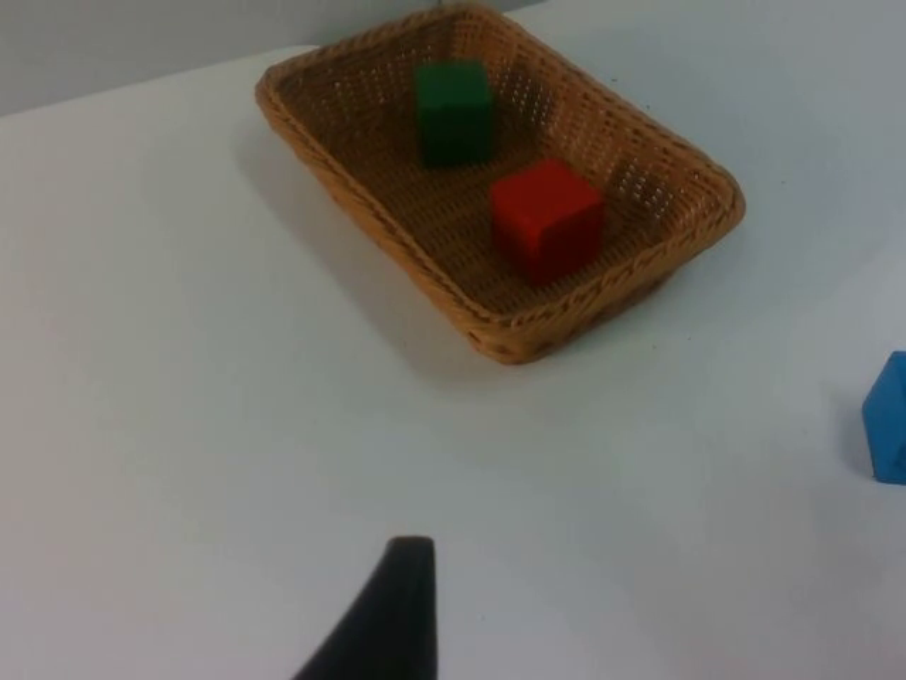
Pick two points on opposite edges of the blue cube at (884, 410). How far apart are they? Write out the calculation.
Real size ≈ 5.9 cm
Edges: (884, 369), (884, 482)
Size in the image = 482 - 369 = 113 px
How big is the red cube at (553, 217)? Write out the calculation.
Real size ≈ 7.0 cm
Edges: (496, 244), (600, 196)
Size in the image = √((600 - 496)² + (244 - 196)²) = 115 px
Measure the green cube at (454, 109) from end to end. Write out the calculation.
Real size ≈ 6.7 cm
Edges: (452, 63), (458, 163)
Size in the image = √((458 - 452)² + (163 - 63)²) = 100 px
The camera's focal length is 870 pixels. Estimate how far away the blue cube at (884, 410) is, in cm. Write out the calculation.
Depth = focal length × real size / size in the image = 870 × 5.9 / 113 = 45.4 cm
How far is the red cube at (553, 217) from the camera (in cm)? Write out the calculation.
Depth = focal length × real size / size in the image = 870 × 7.0 / 115 = 53.0 cm
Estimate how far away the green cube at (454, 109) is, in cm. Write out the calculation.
Depth = focal length × real size / size in the image = 870 × 6.7 / 100 = 58.3 cm
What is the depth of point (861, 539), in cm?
43.4
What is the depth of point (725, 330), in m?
0.52
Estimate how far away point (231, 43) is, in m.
0.71
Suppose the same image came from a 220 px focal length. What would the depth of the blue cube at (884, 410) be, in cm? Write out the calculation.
Depth = focal length × real size / size in the image = 220 × 5.9 / 113 = 11.5 cm
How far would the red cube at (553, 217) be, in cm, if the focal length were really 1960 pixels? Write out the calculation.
Depth = focal length × real size / size in the image = 1960 × 7.0 / 115 = 119.3 cm
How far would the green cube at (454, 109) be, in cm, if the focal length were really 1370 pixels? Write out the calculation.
Depth = focal length × real size / size in the image = 1370 × 6.7 / 100 = 91.8 cm
